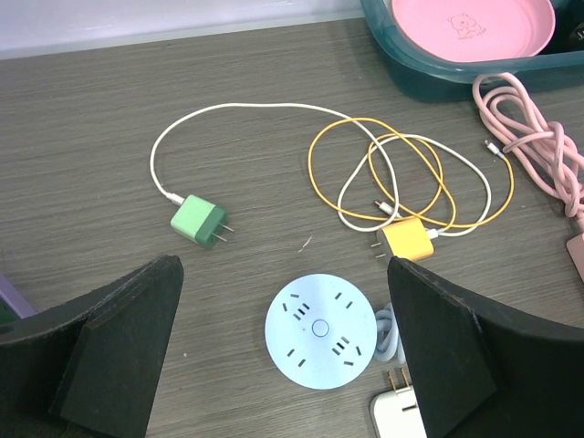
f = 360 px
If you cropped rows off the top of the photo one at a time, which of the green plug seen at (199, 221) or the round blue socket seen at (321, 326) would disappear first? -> The green plug.
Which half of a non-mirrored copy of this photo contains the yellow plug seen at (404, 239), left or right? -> Right.
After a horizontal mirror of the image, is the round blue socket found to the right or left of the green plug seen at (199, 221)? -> Left.
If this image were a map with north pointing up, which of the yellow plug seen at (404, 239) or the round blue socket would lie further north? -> The yellow plug.
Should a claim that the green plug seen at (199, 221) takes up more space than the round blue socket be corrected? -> Yes.
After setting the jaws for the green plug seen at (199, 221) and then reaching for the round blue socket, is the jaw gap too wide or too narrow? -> Too narrow.
